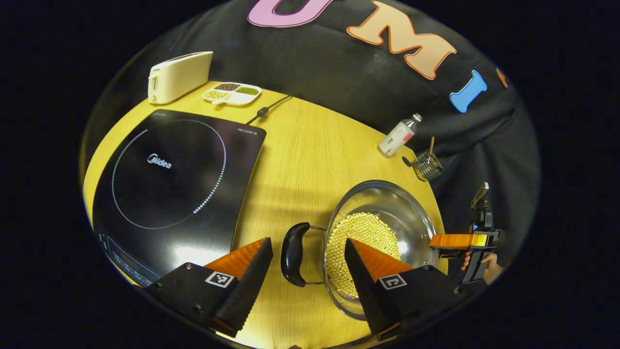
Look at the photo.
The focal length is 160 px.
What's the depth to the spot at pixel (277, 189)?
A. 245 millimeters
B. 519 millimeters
A
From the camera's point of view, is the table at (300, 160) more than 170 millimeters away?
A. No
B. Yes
B
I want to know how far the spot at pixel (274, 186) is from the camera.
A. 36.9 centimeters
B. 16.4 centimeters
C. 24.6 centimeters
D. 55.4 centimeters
C
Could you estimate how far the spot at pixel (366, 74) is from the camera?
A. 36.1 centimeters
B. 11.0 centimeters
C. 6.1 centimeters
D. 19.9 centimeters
A
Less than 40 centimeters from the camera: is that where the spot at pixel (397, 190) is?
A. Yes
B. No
A
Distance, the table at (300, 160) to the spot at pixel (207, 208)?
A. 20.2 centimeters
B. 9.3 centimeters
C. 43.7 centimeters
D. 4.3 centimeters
A
